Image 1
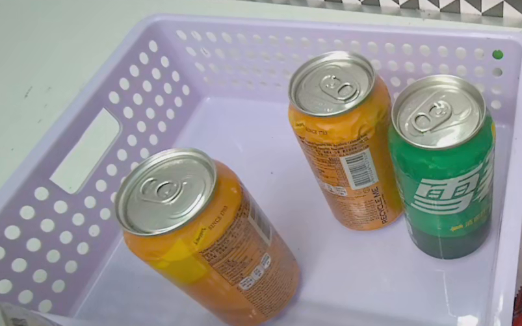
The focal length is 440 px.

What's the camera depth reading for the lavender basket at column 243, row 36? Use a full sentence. The distance from the camera to the lavender basket at column 243, row 36 comes out to 413 millimeters.
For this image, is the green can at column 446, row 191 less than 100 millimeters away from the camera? No
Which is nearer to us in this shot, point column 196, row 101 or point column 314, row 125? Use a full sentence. In this photo, of point column 196, row 101 and point column 314, row 125, the one closer to the camera is point column 314, row 125.
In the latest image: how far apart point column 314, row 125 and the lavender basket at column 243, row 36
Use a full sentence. In the real scene, point column 314, row 125 and the lavender basket at column 243, row 36 are separated by 166 millimeters, point to point.
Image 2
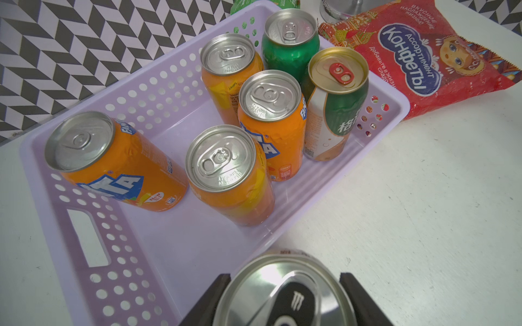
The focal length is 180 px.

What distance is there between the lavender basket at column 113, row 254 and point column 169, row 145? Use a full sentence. Point column 169, row 145 lies at a distance from the lavender basket at column 113, row 254 of about 154 millimeters.
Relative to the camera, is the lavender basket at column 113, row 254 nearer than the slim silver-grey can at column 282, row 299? No
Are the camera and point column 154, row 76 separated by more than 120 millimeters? Yes
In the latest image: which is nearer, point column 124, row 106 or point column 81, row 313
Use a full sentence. Out of point column 124, row 106 and point column 81, row 313, closest to the camera is point column 81, row 313.
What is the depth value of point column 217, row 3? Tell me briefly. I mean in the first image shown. Point column 217, row 3 is at a depth of 605 millimeters.
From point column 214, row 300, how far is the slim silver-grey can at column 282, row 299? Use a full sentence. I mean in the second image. Going straight from point column 214, row 300 to the slim silver-grey can at column 282, row 299 covers 26 millimeters.
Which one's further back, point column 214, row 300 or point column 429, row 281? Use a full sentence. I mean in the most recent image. Between point column 214, row 300 and point column 429, row 281, the more distant from the lens is point column 429, row 281.
